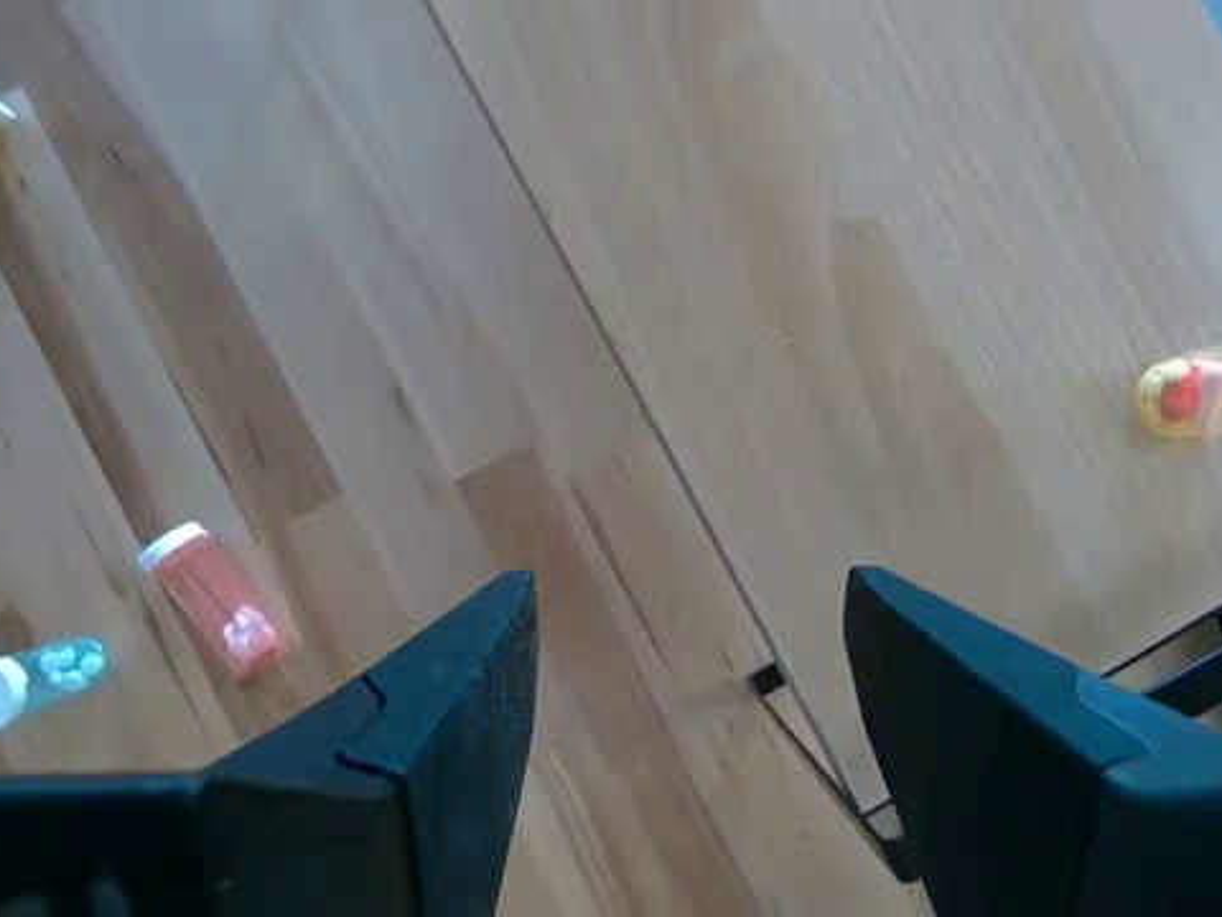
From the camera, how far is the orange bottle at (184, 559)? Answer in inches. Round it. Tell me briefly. From the lens, the orange bottle at (184, 559) is about 14 in away.
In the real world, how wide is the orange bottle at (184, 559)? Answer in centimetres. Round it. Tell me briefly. A grasp on the orange bottle at (184, 559) requires a jaw opening of about 3 cm.
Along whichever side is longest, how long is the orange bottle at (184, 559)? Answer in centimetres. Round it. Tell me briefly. The estimated length of the orange bottle at (184, 559) is 7 cm.
